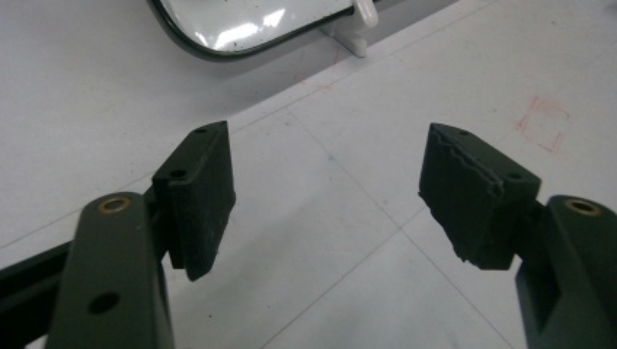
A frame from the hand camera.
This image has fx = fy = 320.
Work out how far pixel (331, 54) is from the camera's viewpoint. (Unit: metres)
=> 0.21 m.
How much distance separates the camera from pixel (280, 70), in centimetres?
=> 20 cm.
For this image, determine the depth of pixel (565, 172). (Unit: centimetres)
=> 19 cm.
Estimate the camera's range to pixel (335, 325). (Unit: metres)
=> 0.13 m.
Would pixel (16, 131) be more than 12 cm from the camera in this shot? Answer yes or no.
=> Yes.
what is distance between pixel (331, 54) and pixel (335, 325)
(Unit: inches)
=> 7 in.
